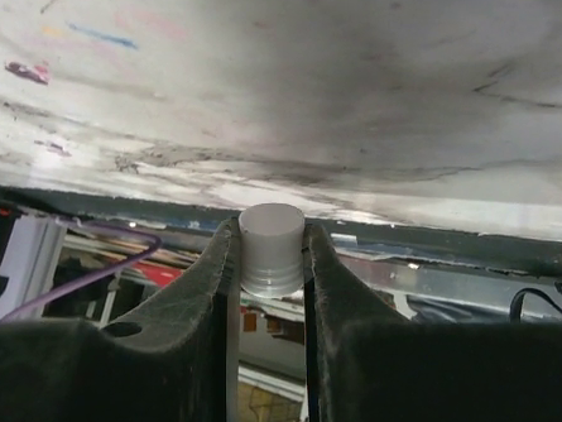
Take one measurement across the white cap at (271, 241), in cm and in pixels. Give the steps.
Physical size: about 2.7 cm
Endpoints: (271, 204), (271, 297)
Apparent size = 297 - 204 = 93 px
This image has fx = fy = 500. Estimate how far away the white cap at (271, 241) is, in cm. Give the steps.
Depth = focal length * physical size / apparent size = 500 * 2.7 / 93 = 14.5 cm
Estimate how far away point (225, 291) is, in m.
0.09
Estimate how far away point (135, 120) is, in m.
0.12
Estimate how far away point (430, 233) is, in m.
0.23
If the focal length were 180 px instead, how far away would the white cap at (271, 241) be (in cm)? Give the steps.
Depth = focal length * physical size / apparent size = 180 * 2.7 / 93 = 5.2 cm
